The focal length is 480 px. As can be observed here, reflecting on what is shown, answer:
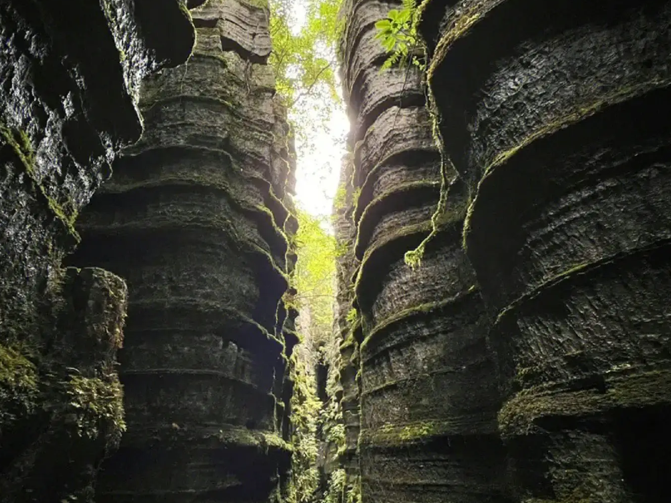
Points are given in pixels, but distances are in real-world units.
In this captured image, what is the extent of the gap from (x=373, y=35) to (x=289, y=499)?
6.45 meters

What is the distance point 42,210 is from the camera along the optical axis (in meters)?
2.38

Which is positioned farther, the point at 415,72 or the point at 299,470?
the point at 299,470

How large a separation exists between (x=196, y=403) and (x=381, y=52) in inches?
217

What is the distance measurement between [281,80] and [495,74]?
7.62 metres

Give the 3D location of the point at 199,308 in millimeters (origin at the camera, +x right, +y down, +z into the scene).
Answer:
(-1309, 548, 4477)

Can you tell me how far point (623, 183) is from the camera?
2.60 metres

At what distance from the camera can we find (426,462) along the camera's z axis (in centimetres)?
438

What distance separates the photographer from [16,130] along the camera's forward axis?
220cm

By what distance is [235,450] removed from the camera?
426 centimetres

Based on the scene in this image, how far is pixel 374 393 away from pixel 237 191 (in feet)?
9.19

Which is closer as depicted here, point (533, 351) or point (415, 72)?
point (533, 351)

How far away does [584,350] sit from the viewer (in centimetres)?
255

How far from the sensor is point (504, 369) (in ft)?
10.6

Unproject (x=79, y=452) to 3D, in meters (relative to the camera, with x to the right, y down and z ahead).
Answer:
(-1.29, 1.01, 2.26)

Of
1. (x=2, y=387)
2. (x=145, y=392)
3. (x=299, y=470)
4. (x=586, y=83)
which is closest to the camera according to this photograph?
(x=2, y=387)

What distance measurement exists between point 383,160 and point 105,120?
404cm

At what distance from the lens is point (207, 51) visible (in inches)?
250

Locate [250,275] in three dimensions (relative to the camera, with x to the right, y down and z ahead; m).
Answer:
(-0.96, 0.27, 5.31)

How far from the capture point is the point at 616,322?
8.06 feet

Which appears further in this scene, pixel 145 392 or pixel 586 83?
pixel 145 392

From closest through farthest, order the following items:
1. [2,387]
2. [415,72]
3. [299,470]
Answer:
1. [2,387]
2. [415,72]
3. [299,470]

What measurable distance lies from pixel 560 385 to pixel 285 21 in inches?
399
